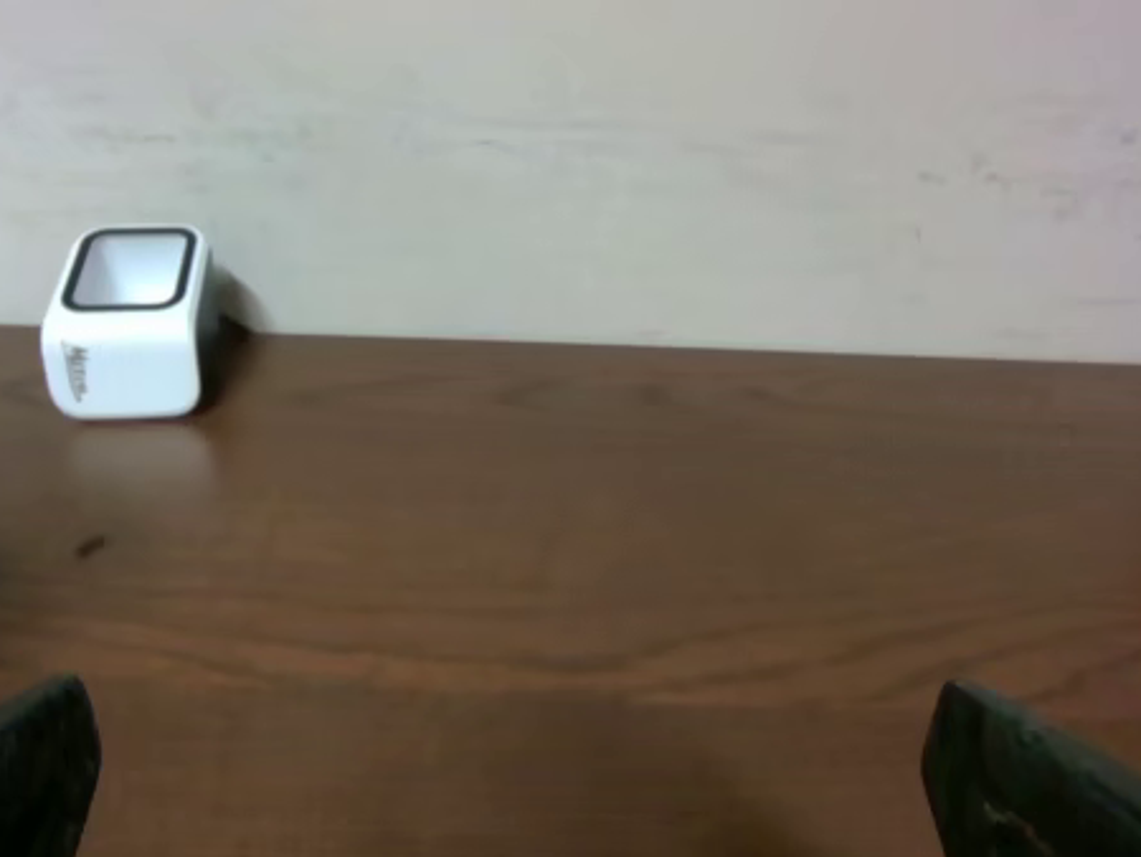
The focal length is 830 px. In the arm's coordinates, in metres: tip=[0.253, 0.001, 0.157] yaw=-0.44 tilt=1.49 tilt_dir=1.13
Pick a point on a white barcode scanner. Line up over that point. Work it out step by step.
White barcode scanner: pixel (135, 315)
Where the gripper would land: below the picture
Gap right in the picture ≈ -0.216 m
Gap up in the picture ≈ 0.386 m
Picture right, in the arm's axes = (cos(yaw), sin(yaw)) = (cos(-0.44), sin(-0.44)) = (0.905, -0.426)
Picture up, in the arm's axes = (-sin(yaw), cos(yaw)) = (0.426, 0.905)
Move = gap right × picture right + gap up × picture up = -0.216 × (0.905, -0.426) + 0.386 × (0.426, 0.905) = (-0.031, 0.441) m
Target = tip + move = (0.253, 0.001) + (-0.031, 0.441) = (0.222, 0.442) m
Length of the move = √((-0.031)² + 0.441²) = 0.442 m
Lined up before moving (within 0.02 m)? 0.442 ≥ 0.02, so no
